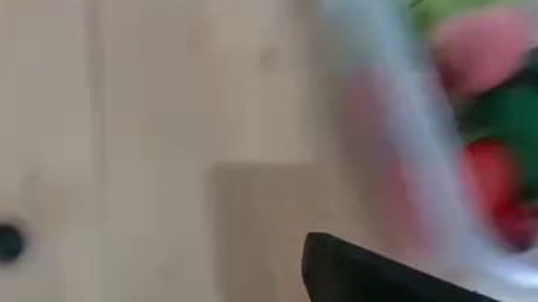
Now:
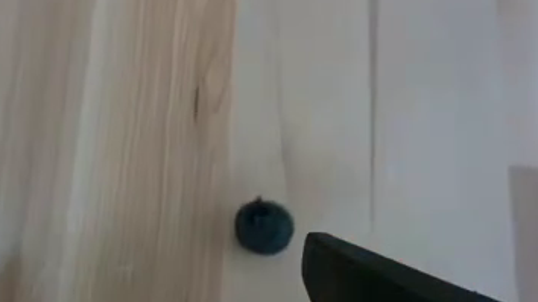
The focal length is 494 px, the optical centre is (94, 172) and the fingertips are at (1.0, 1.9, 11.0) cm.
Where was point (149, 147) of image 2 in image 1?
out of view
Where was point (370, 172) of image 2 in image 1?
[95, 188]
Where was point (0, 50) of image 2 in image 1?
out of view
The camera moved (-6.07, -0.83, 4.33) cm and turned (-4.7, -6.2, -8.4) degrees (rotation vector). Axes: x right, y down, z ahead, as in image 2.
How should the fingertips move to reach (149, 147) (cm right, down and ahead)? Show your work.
Match in image 1: out of view, so can't triangulate
Depth ≈ 14.3 cm
Right of the camera = (x - centre x) · depth / focal length = (149 - 94) · 14.3 / 494 = 1.6 cm
Down from the camera = (y - centre y) · depth / focal length = (147 - 172) · 14.3 / 494 = -0.7 cm
From the fingertips = (right, down, depth) - fingertips = (1.6, -0.7, 14.3) - (1.0, 1.9, 11.0) = (0.6, -2.6, 3.3) cm
If I closed now, would that point be between the fingertips? no
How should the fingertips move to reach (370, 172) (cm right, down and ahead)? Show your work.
Match in image 1: (95, 188)
Lens distortion: small
With the camera's turn undone = (95, 188) rotated by (4.7, 6.2, 8.4) degrees = (149, 151)
Parallax in x = 149 - 370 = -221 px
Pixels from centre = 149 - 94 = 55 px
Depth = (focal length · move right - pixels from centre · move ahead) / parallax = (494 · (-6.07) - 55 · 4.33) / (-221) = (-2998.58 - 238.15) / (-221) = -3236.73 / (-221) = 14.6 cm
Right of the camera = (x - centre x) · depth / focal length = (370 - 94) · 14.6 / 494 = 8.2 cm
Down from the camera = (y - centre y) · depth / focal length = (172 - 172) · 14.6 / 494 = 0.0 cm
From the fingertips = (right, down, depth) - fingertips = (8.2, 0.0, 14.6) - (1.0, 1.9, 11.0) = (7.2, -1.9, 3.6) cm
If I closed now, would that point be between the fingertips? no
